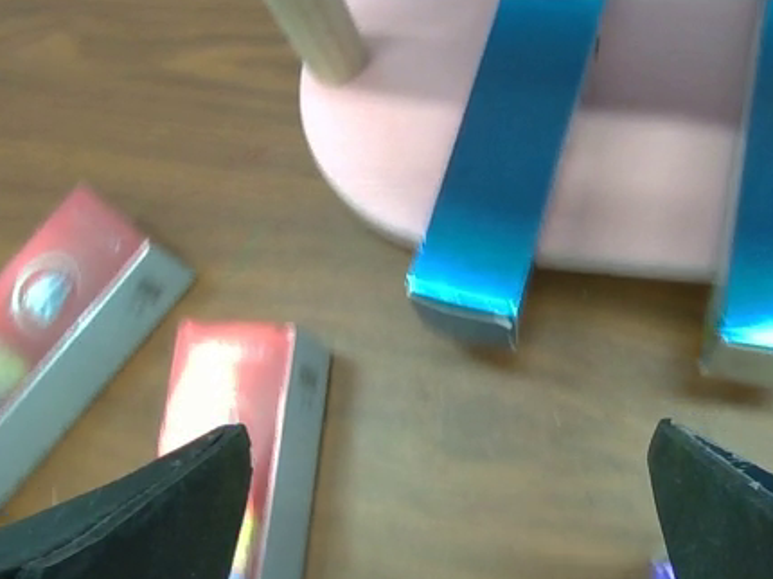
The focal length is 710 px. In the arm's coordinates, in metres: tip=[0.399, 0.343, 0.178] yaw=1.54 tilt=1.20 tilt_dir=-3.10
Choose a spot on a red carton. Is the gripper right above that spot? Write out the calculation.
Red carton: at (74, 302)
Spot straight below the gripper: (521, 511)
Error right in the picture: about -0.194 m
Error up in the picture: about 0.089 m
Picture right, in the arm's axes = (cos(yaw), sin(yaw)) = (cos(1.54), sin(1.54)) = (0.031, 1.000)
Picture up, in the arm's axes = (-sin(yaw), cos(yaw)) = (-1.000, 0.031)
Move = error right * picture right + error up * picture up = -0.194 * (0.031, 1.000) + 0.089 * (-1.000, 0.031) = (-0.095, -0.191) m
Target = tip + move = (0.399, 0.343) + (-0.095, -0.191) = (0.304, 0.152) m
Distance to move = sqrt((-0.095)^2 + (-0.191)^2) = 0.213 m
Lined up (within 0.02 m)? 0.213 >= 0.02, so no
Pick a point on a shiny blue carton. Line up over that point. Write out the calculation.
Shiny blue carton: at (470, 270)
Spot straight below the gripper: (521, 511)
Error right in the picture: about -0.008 m
Error up in the picture: about 0.074 m
Picture right, in the arm's axes = (cos(yaw), sin(yaw)) = (cos(1.54), sin(1.54)) = (0.031, 1.000)
Picture up, in the arm's axes = (-sin(yaw), cos(yaw)) = (-1.000, 0.031)
Move = error right * picture right + error up * picture up = -0.008 * (0.031, 1.000) + 0.074 * (-1.000, 0.031) = (-0.074, -0.006) m
Target = tip + move = (0.399, 0.343) + (-0.074, -0.006) = (0.325, 0.337) m
Distance to move = sqrt((-0.074)^2 + (-0.006)^2) = 0.074 m
Already lined up (within 0.02 m)? 0.074 >= 0.02, so no
